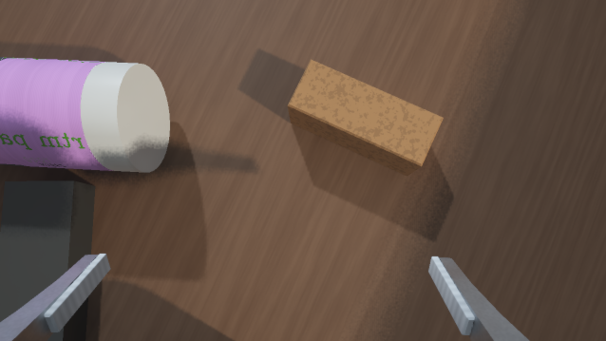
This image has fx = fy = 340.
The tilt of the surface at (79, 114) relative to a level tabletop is 16°.
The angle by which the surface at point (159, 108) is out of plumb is 0°.
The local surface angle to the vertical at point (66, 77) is 70°.
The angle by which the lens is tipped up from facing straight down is 12°.
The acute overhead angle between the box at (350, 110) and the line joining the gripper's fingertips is 25°.
